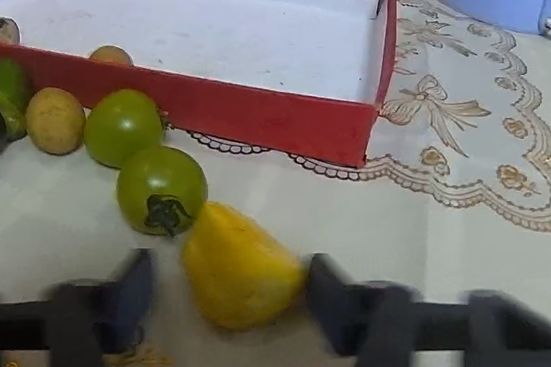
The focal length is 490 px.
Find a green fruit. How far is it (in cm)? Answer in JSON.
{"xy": [163, 188], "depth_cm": 17.4}
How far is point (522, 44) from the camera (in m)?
0.376
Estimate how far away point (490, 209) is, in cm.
20.8
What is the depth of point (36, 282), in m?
0.163
